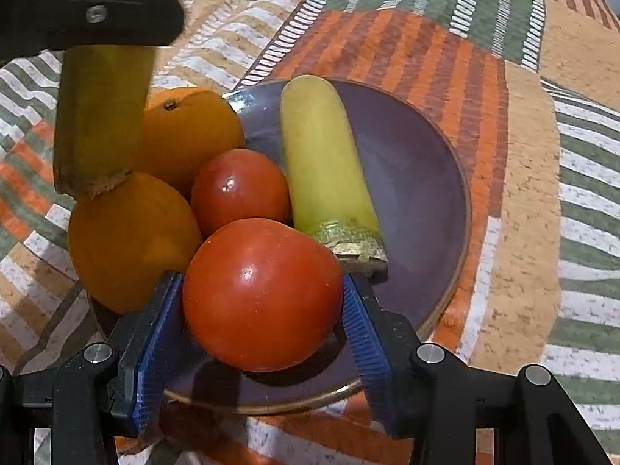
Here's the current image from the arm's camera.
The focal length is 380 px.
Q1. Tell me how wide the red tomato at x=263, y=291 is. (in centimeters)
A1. 4.7

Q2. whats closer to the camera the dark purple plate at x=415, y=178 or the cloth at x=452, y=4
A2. dark purple plate

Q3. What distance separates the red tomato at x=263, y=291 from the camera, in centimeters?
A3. 9.7

